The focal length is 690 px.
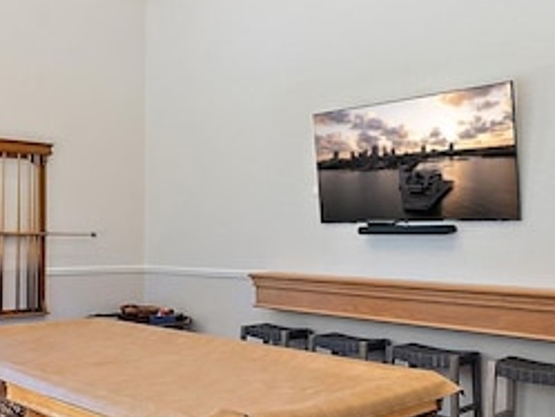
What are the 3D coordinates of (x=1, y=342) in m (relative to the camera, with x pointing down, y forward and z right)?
(0.63, 3.05, -1.30)

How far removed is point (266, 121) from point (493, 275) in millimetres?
2102

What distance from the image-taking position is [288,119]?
5390mm

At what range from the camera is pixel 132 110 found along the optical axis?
6412mm

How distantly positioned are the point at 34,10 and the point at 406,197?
3447mm

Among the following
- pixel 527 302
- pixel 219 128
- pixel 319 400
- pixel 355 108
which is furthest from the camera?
pixel 219 128

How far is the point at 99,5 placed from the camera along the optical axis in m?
6.16

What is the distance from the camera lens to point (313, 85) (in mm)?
5250

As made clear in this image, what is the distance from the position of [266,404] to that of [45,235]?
403cm

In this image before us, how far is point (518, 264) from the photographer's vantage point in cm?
426

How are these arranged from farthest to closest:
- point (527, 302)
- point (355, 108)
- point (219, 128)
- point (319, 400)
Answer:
1. point (219, 128)
2. point (355, 108)
3. point (527, 302)
4. point (319, 400)

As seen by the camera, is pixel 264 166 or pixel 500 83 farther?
pixel 264 166

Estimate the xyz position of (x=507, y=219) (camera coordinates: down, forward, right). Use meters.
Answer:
(0.07, 4.29, 1.29)

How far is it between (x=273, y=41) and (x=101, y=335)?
9.94 ft

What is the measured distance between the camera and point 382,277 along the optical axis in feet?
15.7

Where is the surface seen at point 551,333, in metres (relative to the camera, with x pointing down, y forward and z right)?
(0.66, 3.88, 1.39)

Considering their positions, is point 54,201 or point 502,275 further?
point 54,201

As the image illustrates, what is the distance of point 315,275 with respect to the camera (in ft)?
16.6

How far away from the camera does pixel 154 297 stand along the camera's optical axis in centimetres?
636

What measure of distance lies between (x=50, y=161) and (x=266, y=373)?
3815 millimetres

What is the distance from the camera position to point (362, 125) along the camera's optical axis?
4879mm

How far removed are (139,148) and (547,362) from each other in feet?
12.9

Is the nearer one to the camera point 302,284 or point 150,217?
point 302,284
